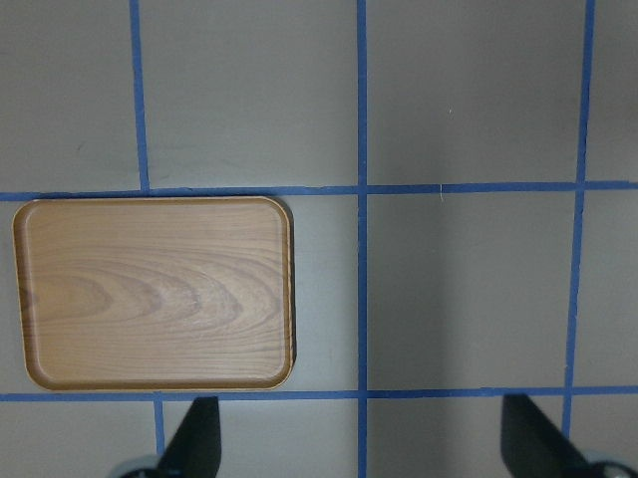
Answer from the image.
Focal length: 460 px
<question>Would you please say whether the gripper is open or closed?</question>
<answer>It is open.</answer>
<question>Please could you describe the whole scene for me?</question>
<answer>The camera looks down at a grey surface divided into rectangles by blue lines. An empty wood-grain tray with rounded corners lies on the left side, and the rest of the surface is clear. Two dark gripper fingers, spread apart, reach in from the bottom edge.</answer>
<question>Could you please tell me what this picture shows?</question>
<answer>A wood-grain tray with rounded corners rests on a grey surface marked with a grid of blue lines, with two dark gripper fingers at the bottom edge.</answer>
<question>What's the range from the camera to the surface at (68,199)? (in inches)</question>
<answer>20.3 inches</answer>
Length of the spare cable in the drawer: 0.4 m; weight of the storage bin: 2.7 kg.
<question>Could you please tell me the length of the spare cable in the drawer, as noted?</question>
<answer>The spare cable in the drawer is noted as 0.4 m long.</answer>
